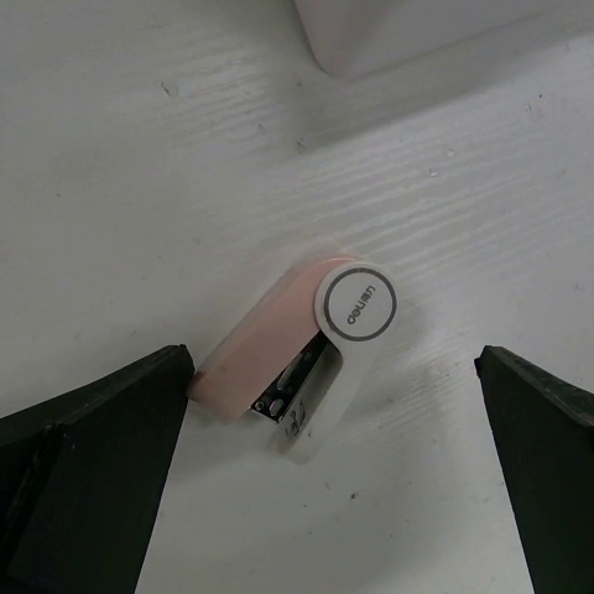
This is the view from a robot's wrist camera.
> In which lateral direction, left or right, does the small pink-and-white stapler at (295, 359) sit relative to the gripper?
left
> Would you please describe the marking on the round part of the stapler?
The round part has a dark ring with the brand name "deli" and some other characters printed inside it.
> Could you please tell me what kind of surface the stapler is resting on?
It is resting on a white surface with a wood-grain texture.
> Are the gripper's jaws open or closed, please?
Open
